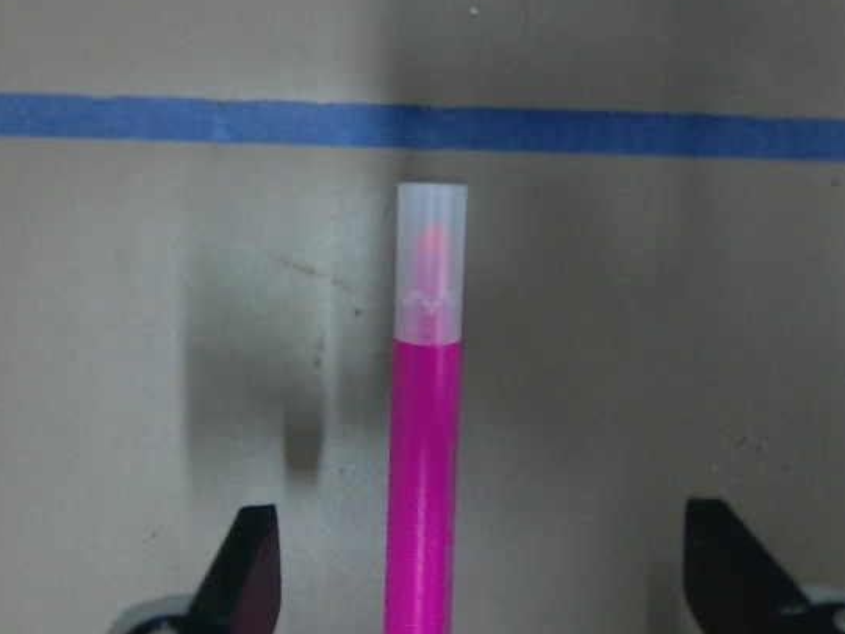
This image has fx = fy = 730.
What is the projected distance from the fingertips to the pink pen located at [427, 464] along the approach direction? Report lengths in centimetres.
Looking down the gripper's axis, the fingertips are behind the pink pen located at [427, 464] by 1.0 cm.
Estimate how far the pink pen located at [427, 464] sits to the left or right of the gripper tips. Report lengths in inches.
The TCP must translate sideways to align with the pink pen located at [427, 464], by 0.4 in left.
